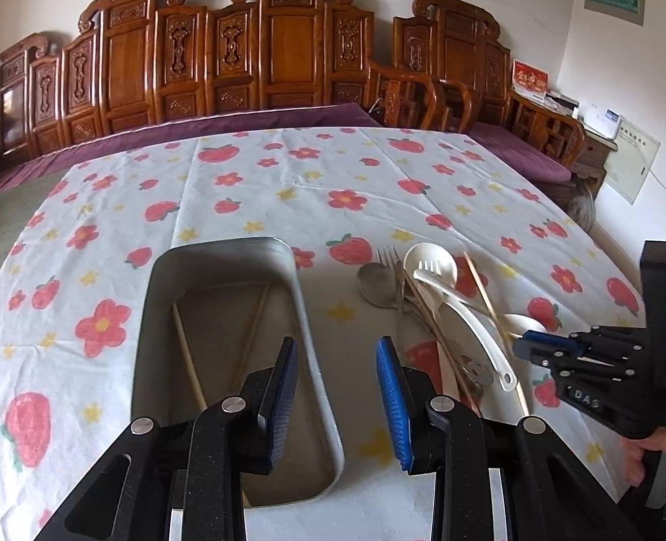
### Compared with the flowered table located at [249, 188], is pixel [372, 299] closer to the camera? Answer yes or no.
yes

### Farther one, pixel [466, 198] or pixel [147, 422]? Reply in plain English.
Of pixel [466, 198] and pixel [147, 422], the more remote from the camera is pixel [466, 198].

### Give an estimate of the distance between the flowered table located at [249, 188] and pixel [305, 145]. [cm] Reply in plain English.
The straight-line distance between the flowered table located at [249, 188] and pixel [305, 145] is 18.7 cm.

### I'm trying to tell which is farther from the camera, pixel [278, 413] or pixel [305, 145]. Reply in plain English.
Between pixel [305, 145] and pixel [278, 413], the one that lies farther from the camera is pixel [305, 145].

